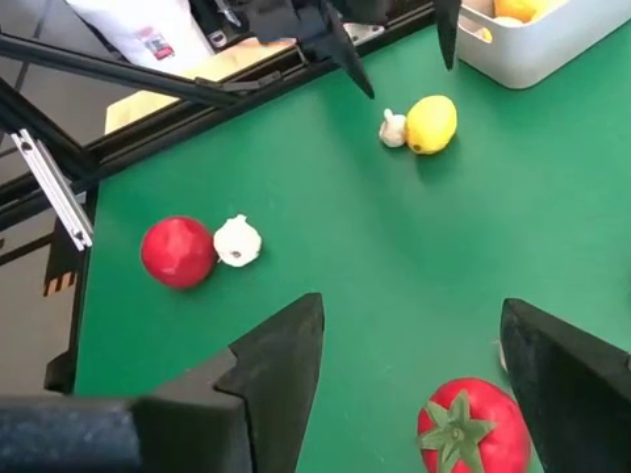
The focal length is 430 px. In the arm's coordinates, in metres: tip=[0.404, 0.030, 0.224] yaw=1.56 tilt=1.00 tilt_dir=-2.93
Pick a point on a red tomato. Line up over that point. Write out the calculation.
Red tomato: pixel (471, 421)
Where the gripper would land: (490, 428)
Offset right in the picture: about -0.010 m
Offset up in the picture: about 0.005 m
Picture right, in the arm's axes = (cos(yaw), sin(yaw)) = (cos(1.56), sin(1.56)) = (0.011, 1.000)
Picture up, in the arm's axes = (-sin(yaw), cos(yaw)) = (-1.000, 0.011)
Move = offset right * picture right + offset up * picture up = -0.010 * (0.011, 1.000) + 0.005 * (-1.000, 0.011) = (-0.005, -0.010) m
Goal = tip + move = (0.404, 0.030) + (-0.005, -0.010) = (0.399, 0.020) m
Distance to move = sqrt((-0.005)^2 + (-0.010)^2) = 0.011 m
Lined up already (within 0.02 m)? 0.011 < 0.02, so yes
